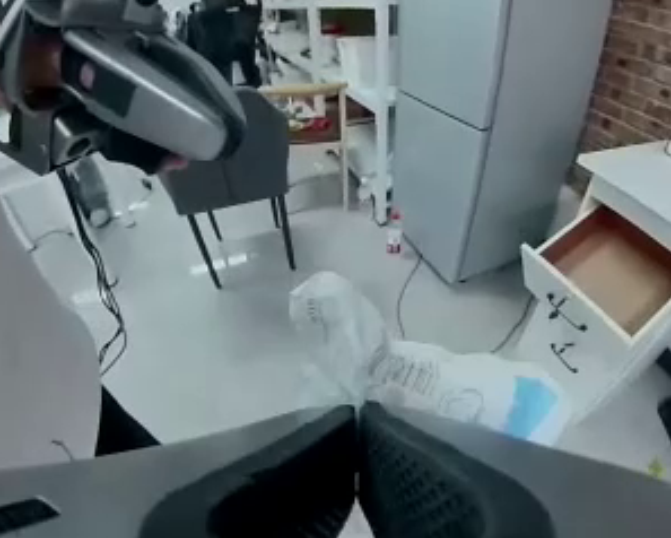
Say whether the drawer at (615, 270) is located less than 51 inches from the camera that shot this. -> yes
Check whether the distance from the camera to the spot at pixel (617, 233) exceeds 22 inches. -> yes
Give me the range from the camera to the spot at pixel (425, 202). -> 58.2 inches
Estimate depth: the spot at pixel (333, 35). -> 86.1 inches
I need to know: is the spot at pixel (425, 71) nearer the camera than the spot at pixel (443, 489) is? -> no
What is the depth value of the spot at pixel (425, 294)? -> 60.6 inches
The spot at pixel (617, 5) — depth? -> 33.8 inches
